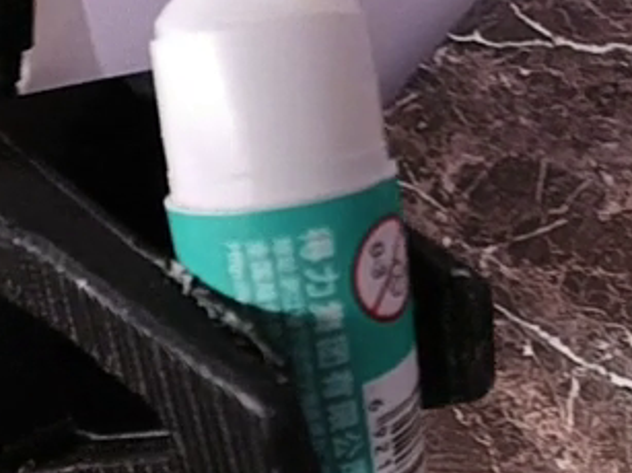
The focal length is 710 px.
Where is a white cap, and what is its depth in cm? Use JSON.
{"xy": [268, 91], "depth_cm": 5.8}
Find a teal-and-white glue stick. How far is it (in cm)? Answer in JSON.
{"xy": [283, 204], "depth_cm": 6.0}
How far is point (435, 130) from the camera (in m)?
0.602
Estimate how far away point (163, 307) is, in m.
0.063
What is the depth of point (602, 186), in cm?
45.4
